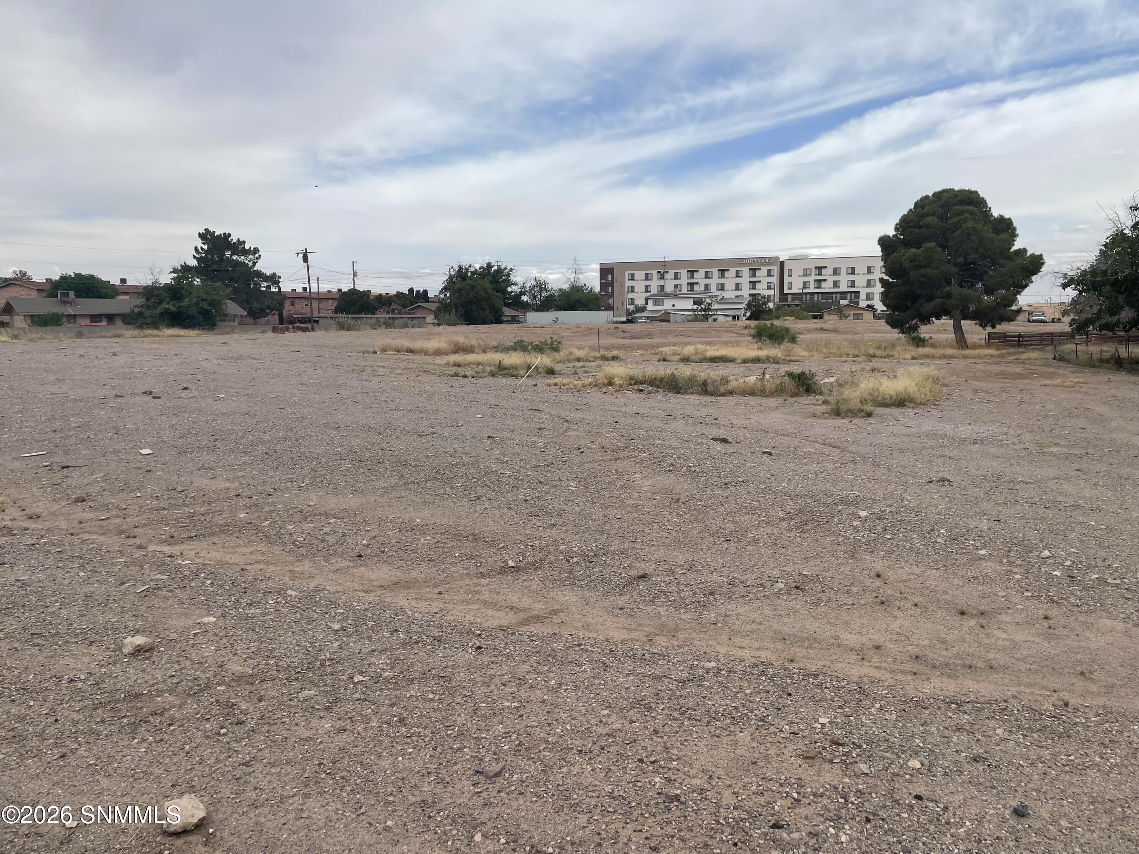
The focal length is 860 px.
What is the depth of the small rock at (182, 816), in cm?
271.3
